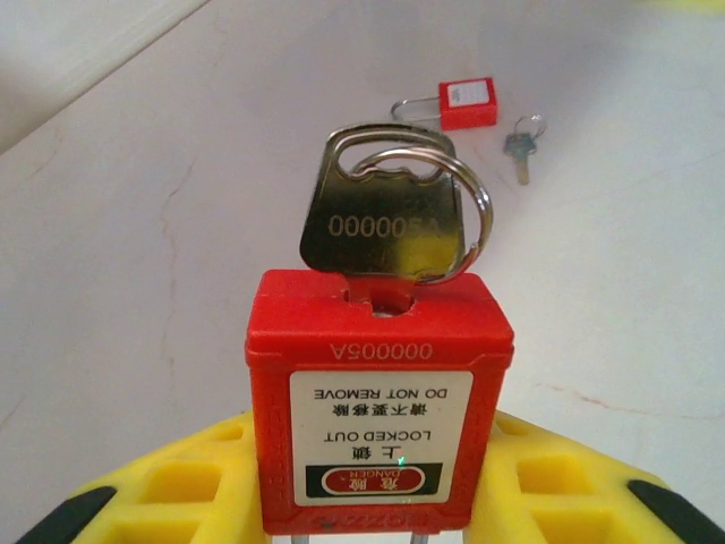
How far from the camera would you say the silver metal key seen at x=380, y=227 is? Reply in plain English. In camera coordinates, the silver metal key seen at x=380, y=227 has a depth of 66 mm.
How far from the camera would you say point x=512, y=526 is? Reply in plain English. In camera coordinates, point x=512, y=526 has a depth of 55 mm.
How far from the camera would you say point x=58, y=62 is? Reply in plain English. In camera coordinates, point x=58, y=62 has a depth of 476 mm.
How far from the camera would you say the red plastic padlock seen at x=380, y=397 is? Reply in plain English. In camera coordinates, the red plastic padlock seen at x=380, y=397 has a depth of 65 mm.
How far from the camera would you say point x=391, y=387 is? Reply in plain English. In camera coordinates, point x=391, y=387 has a depth of 64 mm.
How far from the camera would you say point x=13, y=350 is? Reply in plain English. In camera coordinates, point x=13, y=350 has a depth of 324 mm.
